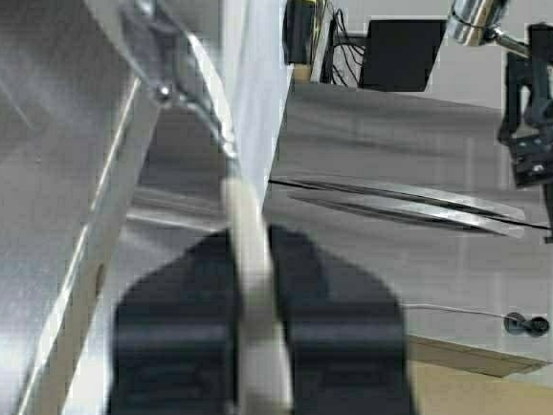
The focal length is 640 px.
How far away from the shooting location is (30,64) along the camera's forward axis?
15.26 inches

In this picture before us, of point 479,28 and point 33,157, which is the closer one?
point 33,157

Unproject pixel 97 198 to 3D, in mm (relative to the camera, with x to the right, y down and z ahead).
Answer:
(-101, -5, 357)

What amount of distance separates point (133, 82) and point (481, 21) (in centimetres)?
26.8

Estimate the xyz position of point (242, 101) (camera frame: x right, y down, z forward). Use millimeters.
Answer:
(-33, -101, 608)

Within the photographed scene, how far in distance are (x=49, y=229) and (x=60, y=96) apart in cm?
8.7

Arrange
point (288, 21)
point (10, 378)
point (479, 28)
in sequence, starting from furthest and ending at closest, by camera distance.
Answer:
point (288, 21) → point (479, 28) → point (10, 378)

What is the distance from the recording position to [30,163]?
0.36 metres

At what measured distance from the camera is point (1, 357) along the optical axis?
312 millimetres

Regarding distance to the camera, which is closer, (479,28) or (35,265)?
(35,265)

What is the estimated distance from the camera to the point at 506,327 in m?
2.21

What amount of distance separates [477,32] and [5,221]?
36.3 cm

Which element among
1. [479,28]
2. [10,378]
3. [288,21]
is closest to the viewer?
[10,378]

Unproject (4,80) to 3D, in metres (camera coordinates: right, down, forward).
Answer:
(-0.163, -0.076, 0.380)

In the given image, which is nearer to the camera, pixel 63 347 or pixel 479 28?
pixel 63 347

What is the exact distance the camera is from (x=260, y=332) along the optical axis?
0.381ft

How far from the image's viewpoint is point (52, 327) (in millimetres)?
323

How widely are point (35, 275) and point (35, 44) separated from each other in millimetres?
152

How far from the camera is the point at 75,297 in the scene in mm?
339

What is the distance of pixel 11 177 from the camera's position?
1.164 feet

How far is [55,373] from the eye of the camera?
0.33m

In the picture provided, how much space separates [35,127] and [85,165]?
39mm

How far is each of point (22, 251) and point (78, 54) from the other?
0.13 metres
